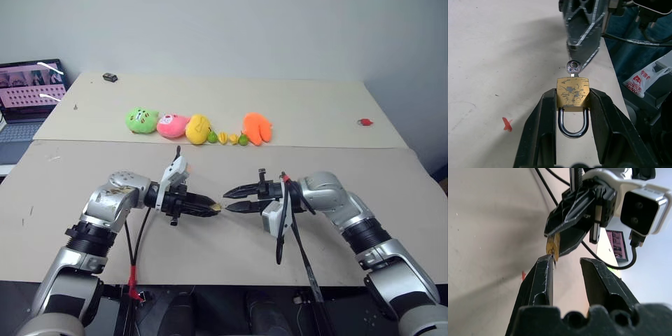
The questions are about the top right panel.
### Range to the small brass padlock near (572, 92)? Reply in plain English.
About 10 centimetres.

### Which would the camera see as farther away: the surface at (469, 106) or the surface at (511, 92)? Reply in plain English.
The surface at (511, 92) is the more distant one.

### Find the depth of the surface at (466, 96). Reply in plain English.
Its depth is about 14 centimetres.

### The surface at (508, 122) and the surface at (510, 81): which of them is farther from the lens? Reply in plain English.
The surface at (510, 81) sits farther back.

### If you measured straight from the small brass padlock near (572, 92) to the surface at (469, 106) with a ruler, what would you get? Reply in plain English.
Looks like 11 centimetres.

